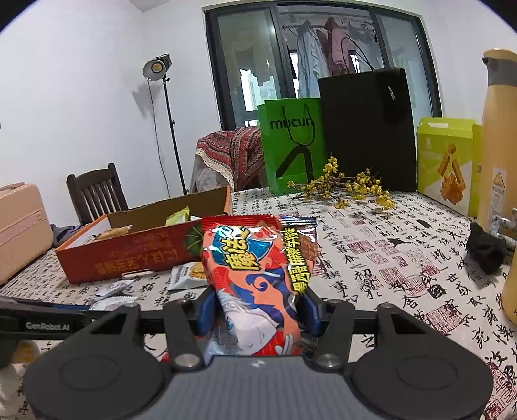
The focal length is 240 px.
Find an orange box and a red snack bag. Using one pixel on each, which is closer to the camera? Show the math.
Orange box: pixel (153, 245), depth ≈ 32.7 cm
Red snack bag: pixel (257, 260), depth ≈ 13.9 cm
Compare the depths: 13.9 < 32.7
Answer: red snack bag
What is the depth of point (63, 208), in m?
0.80
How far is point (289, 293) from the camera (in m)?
0.12
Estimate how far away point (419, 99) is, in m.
1.88
